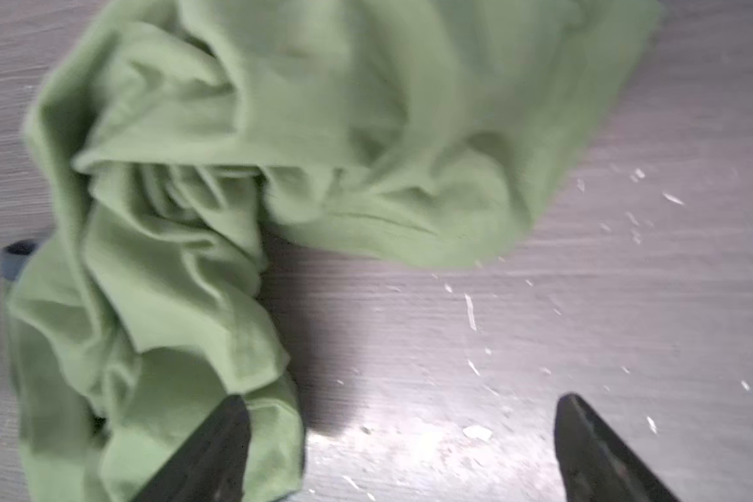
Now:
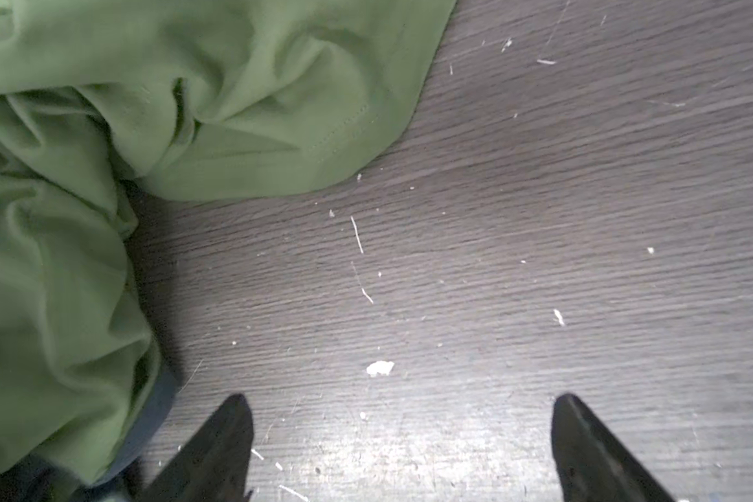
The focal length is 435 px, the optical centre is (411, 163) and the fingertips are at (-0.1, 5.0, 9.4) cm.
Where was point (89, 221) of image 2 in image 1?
[245, 268]
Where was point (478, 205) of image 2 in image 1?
[590, 311]
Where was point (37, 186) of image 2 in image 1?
[211, 238]
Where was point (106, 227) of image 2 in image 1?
[253, 272]
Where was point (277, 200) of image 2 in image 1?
[397, 265]
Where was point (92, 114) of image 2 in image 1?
[257, 176]
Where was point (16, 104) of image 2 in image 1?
[205, 171]
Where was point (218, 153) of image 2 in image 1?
[347, 212]
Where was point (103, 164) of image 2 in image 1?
[254, 214]
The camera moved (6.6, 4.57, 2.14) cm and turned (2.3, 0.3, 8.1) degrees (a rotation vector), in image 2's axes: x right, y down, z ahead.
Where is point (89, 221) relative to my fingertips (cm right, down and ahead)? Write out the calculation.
Match in image 1: (245, 268)
Lens distortion: small
Corrected for the turn = (245, 268) rotated by (-2.3, -0.3, -8.1) degrees = (258, 310)
Shift in x = 258 − 89 = 169 px
Pixels from centre = 258 − 411 = -153 px
Depth = (focal length × move right − pixels from centre × move ahead) / shift = (435 × 6.6 − (-153) × 2.14) / 169 = (2871 − (-327.42)) / 169 = 3198.42 / 169 = 18.9 cm
Right of the camera = (x − centre x) × depth / focal length = (89 − 411) × 18.9 / 435 = -14.0 cm
Down from the camera = (y − centre y) × depth / focal length = (221 − 163) × 18.9 / 435 = 2.5 cm
Offset = (right, down, depth) − fingertips = (-14.0, 2.5, 18.9) − (-0.1, 5.0, 9.4) = (-13.9, -2.5, 9.5) cm
Would closing now pinch that exact spot? no
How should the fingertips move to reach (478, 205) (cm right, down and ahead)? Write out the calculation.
Match in image 1: (590, 311)
Lens distortion: small
Corrected for the turn = (590, 311) rotated by (-2.3, -0.3, -8.1) degrees = (610, 303)
Shift in x = 610 − 478 = 132 px
Pixels from centre = 610 − 411 = 199 px
Depth = (focal length × move right − pixels from centre × move ahead) / shift = (435 × 6.6 − 199 × 2.14) / 132 = (2871 − 425.86) / 132 = 2445.14 / 132 = 18.5 cm
Right of the camera = (x − centre x) × depth / focal length = (478 − 411) × 18.5 / 435 = 2.8 cm
Down from the camera = (y − centre y) × depth / focal length = (205 − 163) × 18.5 / 435 = 1.8 cm
Offset = (right, down, depth) − fingertips = (2.8, 1.8, 18.5) − (-0.1, 5.0, 9.4) = (2.9, -3.2, 9.1) cm
Would closing now pinch that exact spot? no
